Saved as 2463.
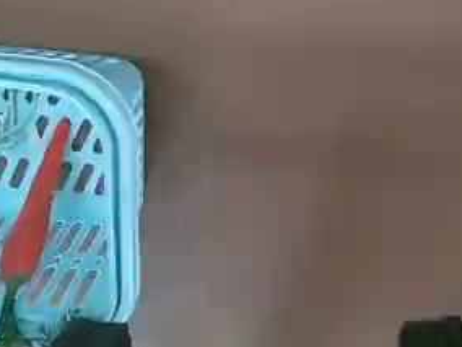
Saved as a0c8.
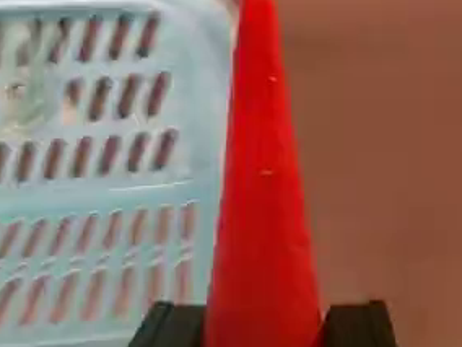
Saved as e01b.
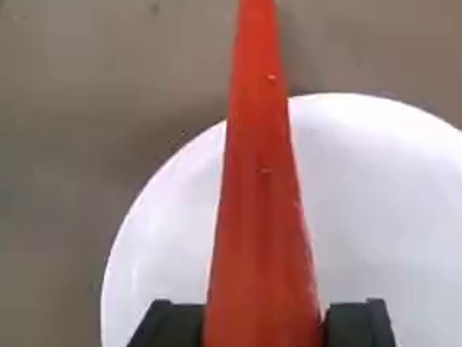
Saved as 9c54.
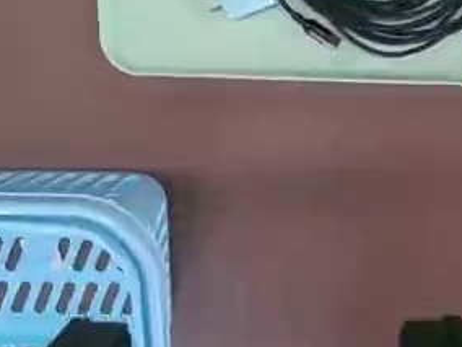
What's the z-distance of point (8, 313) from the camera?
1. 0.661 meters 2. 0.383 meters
1
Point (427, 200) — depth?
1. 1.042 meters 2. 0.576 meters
2
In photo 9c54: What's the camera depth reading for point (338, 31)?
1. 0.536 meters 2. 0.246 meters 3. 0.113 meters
1
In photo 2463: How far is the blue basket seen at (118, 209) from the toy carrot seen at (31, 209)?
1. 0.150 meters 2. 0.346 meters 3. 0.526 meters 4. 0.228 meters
1
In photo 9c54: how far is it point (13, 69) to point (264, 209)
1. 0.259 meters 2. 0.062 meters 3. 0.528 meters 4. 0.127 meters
1
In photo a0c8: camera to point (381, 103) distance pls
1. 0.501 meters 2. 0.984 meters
1
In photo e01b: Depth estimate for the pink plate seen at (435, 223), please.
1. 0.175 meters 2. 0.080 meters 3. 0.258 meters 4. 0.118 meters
3
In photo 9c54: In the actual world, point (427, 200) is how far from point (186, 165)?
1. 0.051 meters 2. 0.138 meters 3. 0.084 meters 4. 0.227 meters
4
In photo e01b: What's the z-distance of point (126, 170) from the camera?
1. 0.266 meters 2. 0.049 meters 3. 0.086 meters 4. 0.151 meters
1
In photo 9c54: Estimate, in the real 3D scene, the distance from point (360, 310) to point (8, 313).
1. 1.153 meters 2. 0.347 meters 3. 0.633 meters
2
